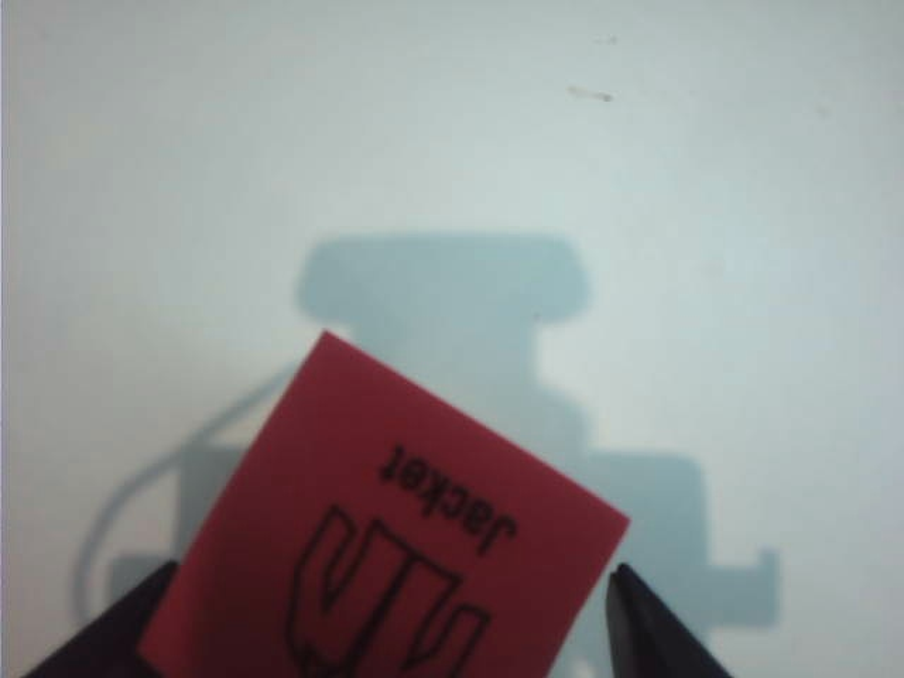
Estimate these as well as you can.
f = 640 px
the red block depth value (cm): 8
